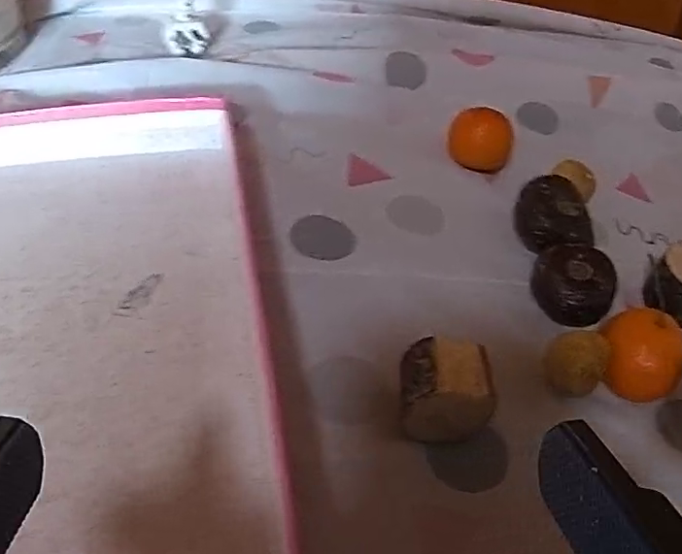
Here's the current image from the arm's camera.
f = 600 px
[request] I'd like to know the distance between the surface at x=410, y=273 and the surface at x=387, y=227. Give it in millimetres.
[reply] 32mm
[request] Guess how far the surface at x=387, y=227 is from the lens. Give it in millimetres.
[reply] 292mm
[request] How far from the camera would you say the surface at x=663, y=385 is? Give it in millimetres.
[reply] 220mm
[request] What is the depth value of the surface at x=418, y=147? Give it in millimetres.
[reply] 351mm
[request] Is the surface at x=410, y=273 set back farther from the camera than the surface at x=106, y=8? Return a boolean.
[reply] false
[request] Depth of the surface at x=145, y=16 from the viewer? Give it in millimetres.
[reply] 456mm
